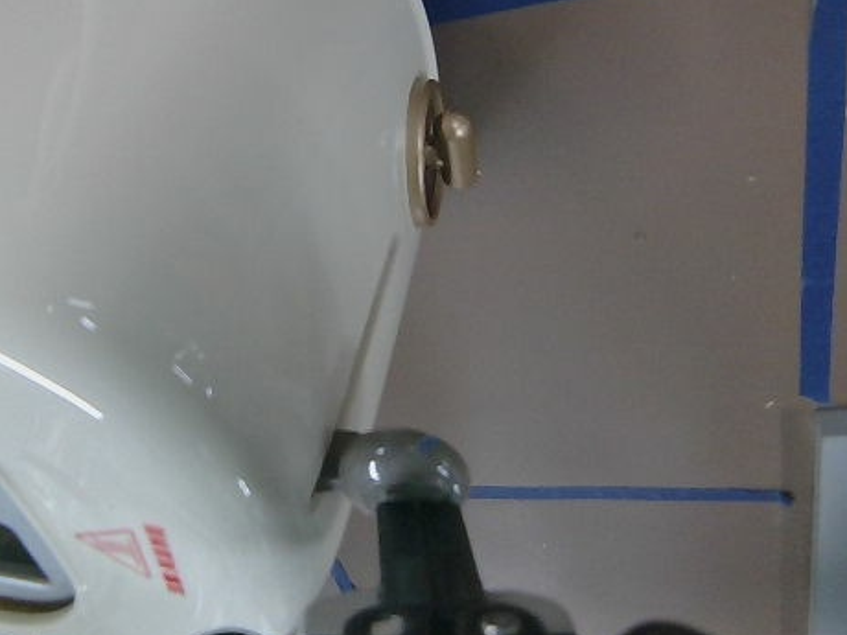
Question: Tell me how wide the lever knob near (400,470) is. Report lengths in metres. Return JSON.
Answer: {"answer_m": 0.012}

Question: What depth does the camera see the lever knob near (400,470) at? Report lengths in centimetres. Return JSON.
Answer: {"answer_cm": 15.2}

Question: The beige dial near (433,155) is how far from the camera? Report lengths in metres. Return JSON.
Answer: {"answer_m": 0.216}

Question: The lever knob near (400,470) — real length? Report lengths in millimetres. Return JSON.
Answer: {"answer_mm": 23}

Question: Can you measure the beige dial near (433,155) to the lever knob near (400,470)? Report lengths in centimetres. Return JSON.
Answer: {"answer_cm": 9.0}

